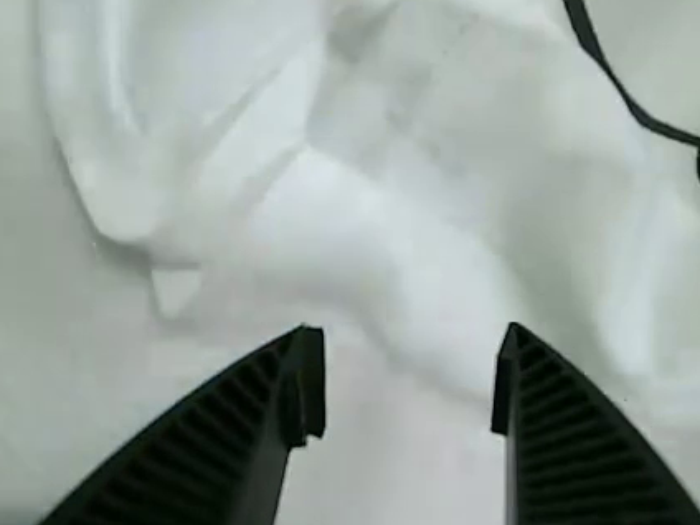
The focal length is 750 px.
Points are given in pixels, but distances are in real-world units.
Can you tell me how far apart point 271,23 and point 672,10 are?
0.076m

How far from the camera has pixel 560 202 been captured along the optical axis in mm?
151

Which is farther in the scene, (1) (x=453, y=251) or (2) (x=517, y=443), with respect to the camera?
(1) (x=453, y=251)

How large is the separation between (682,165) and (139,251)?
0.112 meters

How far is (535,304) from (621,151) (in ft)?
0.120

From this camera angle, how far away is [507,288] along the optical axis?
160mm

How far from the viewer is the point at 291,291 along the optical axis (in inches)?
6.25

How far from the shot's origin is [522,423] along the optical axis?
4.06 inches

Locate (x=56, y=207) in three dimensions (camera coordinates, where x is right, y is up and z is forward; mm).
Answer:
(-61, 11, 155)

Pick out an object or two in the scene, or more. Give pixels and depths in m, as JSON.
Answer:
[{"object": "white shirt", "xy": [494, 144], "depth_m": 0.145}]

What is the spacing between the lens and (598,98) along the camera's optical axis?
142mm

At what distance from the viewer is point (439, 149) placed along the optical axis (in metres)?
0.147

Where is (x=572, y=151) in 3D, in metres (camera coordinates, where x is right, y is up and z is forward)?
(0.043, 0.022, 0.145)

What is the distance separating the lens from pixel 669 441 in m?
0.177

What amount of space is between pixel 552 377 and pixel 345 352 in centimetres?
6.2

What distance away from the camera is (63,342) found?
0.548 ft

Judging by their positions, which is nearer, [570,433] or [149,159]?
[570,433]

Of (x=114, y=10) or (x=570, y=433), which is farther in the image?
(x=114, y=10)
